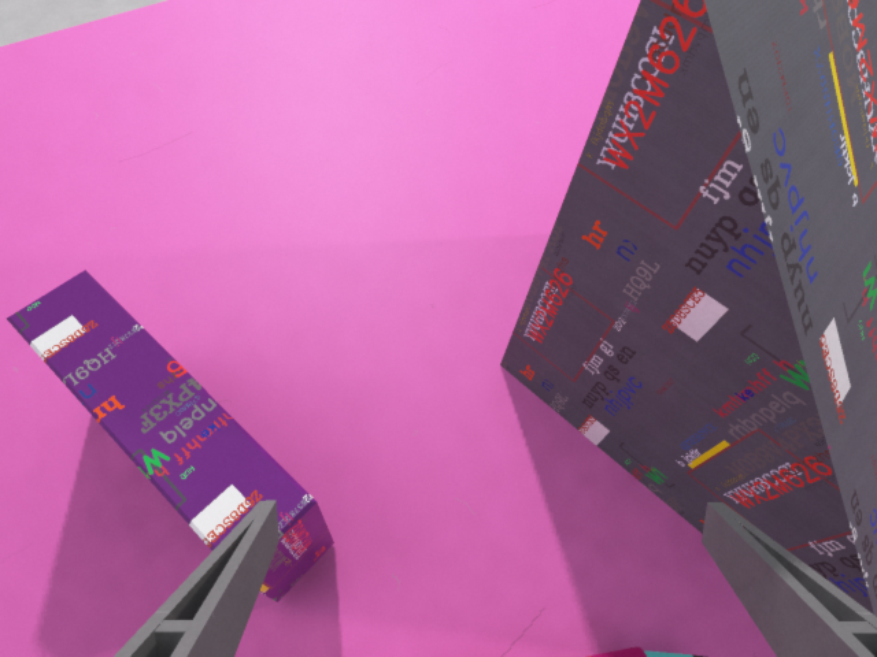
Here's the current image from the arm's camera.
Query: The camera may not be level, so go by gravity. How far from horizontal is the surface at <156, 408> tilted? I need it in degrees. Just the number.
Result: 0
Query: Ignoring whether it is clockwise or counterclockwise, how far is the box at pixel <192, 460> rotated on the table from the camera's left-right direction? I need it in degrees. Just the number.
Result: 41
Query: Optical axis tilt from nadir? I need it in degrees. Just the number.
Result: 31
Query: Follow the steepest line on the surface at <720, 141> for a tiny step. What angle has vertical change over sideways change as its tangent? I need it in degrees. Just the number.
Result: 90
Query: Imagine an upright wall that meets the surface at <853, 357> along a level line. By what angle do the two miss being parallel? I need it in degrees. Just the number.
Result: 46
